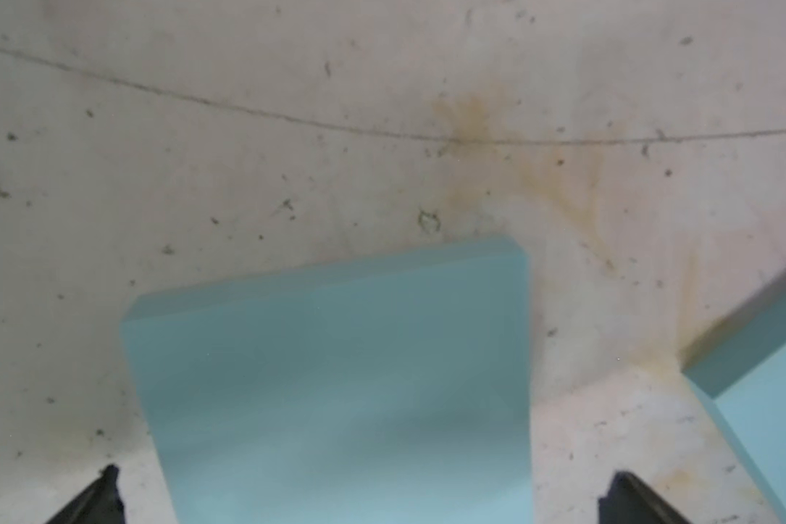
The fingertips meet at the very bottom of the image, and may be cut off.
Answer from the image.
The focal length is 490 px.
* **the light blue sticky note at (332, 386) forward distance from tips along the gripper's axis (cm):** 1.1
